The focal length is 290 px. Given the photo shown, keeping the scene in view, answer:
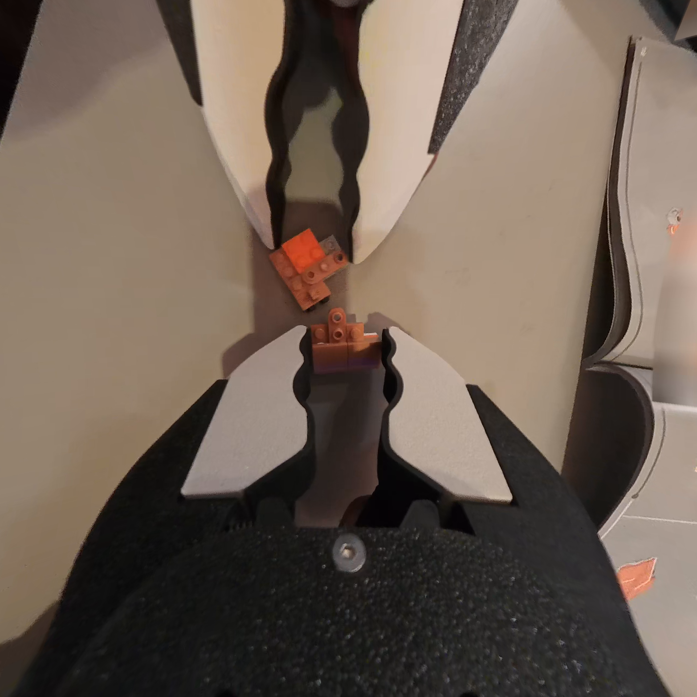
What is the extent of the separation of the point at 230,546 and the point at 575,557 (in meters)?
0.062

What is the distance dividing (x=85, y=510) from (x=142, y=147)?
0.588 feet

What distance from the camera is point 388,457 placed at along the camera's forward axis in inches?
2.81

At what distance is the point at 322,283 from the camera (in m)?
0.143

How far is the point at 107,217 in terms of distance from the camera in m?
0.140

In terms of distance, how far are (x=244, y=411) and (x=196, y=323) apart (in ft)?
0.282

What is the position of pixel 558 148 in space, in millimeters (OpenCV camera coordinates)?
(118, -113, 165)

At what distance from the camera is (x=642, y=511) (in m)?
0.145

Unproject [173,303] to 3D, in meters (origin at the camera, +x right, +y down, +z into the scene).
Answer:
(-0.087, -0.022, 0.145)

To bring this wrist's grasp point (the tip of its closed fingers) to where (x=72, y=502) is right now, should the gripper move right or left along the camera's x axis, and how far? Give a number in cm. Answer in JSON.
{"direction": "left", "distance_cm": 13.5}

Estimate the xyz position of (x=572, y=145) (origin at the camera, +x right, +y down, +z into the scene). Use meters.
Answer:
(0.127, -0.115, 0.166)

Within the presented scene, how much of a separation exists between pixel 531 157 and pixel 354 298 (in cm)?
12.7

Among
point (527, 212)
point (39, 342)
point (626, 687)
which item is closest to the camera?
point (626, 687)

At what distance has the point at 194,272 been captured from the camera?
146mm

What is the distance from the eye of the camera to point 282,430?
0.077 m

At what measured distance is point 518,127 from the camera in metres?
0.162

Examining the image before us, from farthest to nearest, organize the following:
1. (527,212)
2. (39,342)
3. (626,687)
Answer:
(527,212) > (39,342) > (626,687)

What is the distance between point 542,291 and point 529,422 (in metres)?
0.076

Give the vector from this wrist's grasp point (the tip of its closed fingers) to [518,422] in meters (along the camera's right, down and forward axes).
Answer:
(0.099, 0.051, 0.025)

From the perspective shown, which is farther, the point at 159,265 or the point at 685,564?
the point at 685,564

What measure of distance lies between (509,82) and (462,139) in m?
0.041

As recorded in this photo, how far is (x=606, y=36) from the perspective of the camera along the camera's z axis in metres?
0.165

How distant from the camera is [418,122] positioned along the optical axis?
0.093m

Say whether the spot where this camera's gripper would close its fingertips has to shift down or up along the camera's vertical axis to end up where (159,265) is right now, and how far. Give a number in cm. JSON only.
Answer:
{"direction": "up", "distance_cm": 3.3}

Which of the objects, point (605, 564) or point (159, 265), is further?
point (159, 265)

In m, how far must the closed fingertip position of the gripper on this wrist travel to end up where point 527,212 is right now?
0.123

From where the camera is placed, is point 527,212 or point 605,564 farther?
point 527,212
